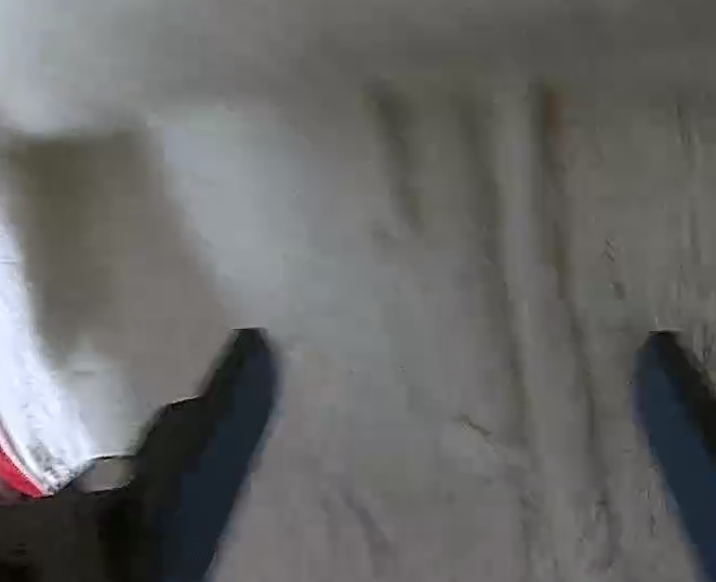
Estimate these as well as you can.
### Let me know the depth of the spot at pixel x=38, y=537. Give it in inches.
2.9 in

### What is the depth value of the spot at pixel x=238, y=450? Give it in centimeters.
10.5 cm

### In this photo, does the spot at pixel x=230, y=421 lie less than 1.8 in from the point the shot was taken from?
No

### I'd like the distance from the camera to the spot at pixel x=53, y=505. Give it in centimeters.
7.9 cm

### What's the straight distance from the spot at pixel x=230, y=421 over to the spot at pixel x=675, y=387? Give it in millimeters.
69 mm

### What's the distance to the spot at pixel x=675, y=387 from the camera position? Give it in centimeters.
9.6 cm

